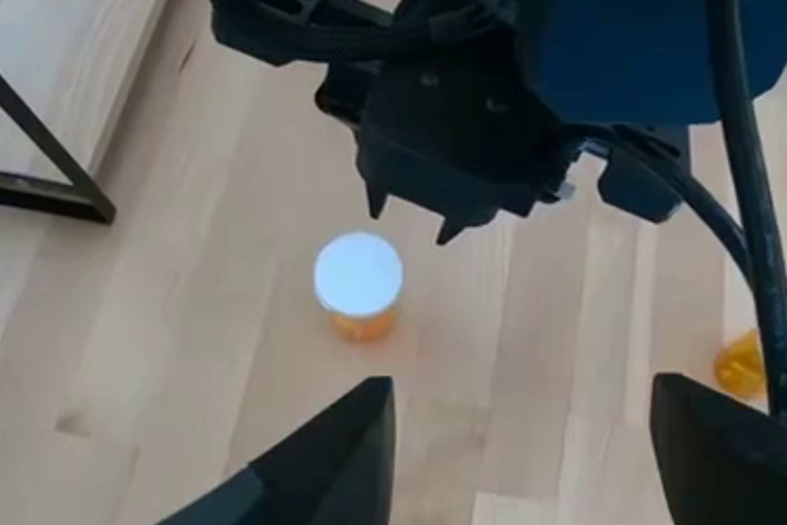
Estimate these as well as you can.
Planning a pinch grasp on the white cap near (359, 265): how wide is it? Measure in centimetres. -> 4.4cm
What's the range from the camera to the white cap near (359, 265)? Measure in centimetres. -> 35.0cm
